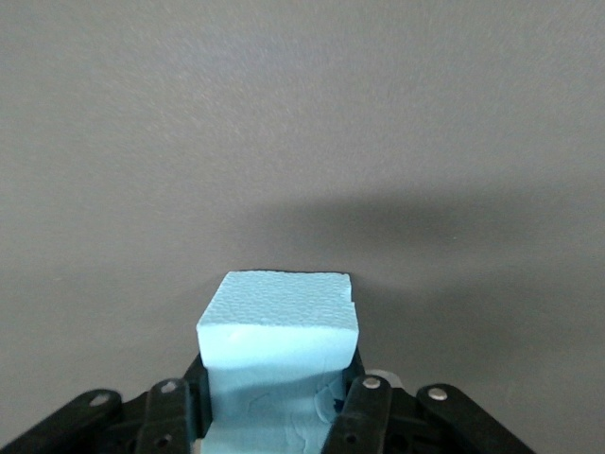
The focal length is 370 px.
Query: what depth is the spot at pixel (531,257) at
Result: 17.7 cm
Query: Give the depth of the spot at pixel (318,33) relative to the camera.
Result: 16.2 cm
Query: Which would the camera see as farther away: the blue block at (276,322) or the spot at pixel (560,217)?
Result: the spot at pixel (560,217)
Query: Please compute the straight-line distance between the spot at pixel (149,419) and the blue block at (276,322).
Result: 4.8 cm
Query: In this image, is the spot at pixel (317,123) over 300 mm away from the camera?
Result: no
